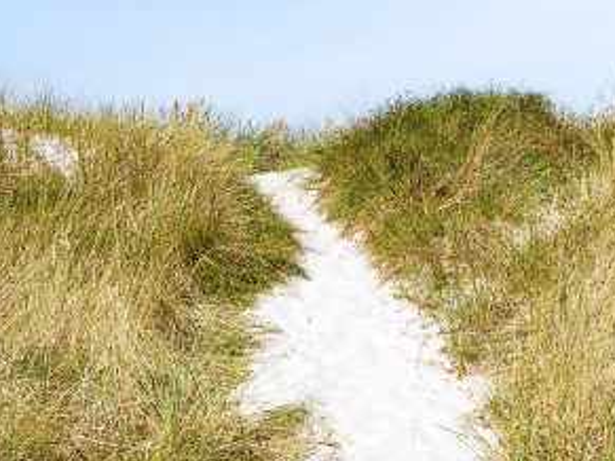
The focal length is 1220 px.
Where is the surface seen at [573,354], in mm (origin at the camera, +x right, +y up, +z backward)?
(1757, -815, -7900)

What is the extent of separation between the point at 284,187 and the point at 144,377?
767 cm

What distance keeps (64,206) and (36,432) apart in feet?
15.7

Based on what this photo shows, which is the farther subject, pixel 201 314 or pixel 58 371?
pixel 201 314

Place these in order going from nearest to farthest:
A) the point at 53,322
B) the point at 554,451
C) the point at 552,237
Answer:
the point at 554,451, the point at 53,322, the point at 552,237

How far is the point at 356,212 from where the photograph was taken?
13429 millimetres

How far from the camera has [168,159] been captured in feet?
41.8

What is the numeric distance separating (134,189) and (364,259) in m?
2.40

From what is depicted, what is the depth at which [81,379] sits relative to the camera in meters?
8.07

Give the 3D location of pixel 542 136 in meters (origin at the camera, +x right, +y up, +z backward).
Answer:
(2.62, 1.05, -13.51)

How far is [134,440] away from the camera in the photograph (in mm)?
7375

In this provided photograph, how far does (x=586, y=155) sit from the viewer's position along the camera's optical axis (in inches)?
510

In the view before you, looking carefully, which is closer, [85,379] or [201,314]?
[85,379]

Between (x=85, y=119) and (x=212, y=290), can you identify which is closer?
(x=212, y=290)

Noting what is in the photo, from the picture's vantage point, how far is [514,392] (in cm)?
814

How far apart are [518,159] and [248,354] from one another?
453 cm

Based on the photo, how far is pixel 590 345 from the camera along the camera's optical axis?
7.98m

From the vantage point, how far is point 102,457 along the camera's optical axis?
7.19 metres

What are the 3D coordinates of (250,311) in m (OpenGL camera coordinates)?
(-0.50, -0.73, -10.96)

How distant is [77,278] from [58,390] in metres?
2.15

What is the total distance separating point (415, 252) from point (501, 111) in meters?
3.45

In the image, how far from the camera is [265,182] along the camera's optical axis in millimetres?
16037

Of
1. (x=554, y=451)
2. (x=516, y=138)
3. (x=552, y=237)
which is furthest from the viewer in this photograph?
(x=516, y=138)
